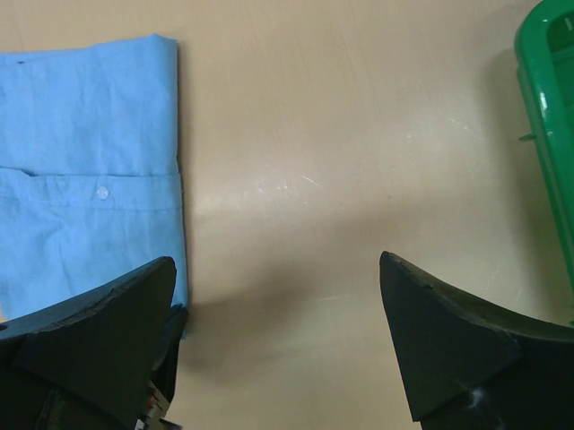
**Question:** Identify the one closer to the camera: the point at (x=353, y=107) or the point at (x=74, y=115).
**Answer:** The point at (x=353, y=107)

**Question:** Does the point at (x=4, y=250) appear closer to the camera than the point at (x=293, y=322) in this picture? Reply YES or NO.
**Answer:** NO

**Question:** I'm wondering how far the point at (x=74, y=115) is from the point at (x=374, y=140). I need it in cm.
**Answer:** 26.6 cm

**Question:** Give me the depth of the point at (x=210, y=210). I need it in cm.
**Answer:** 30.1 cm

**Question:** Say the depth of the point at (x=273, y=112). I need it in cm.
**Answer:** 28.0 cm

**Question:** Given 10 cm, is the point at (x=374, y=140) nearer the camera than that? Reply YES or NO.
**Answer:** NO

